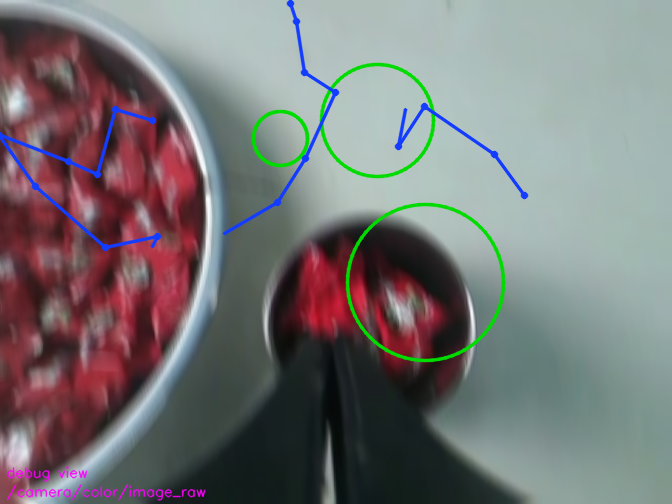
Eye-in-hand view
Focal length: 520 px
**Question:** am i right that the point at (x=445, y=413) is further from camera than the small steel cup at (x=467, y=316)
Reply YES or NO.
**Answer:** YES

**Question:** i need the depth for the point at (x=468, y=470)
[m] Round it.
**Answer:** 0.07 m

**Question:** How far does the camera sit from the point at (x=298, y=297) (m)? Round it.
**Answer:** 0.17 m

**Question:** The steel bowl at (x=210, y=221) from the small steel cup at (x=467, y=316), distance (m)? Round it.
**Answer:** 0.11 m

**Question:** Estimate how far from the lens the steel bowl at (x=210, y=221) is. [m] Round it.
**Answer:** 0.21 m

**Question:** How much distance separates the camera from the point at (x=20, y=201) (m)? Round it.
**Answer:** 0.24 m

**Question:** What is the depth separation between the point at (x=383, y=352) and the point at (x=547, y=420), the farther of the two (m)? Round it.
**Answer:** 0.06 m

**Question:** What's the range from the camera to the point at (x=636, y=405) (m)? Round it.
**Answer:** 0.23 m

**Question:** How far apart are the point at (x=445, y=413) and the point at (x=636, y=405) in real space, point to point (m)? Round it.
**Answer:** 0.08 m

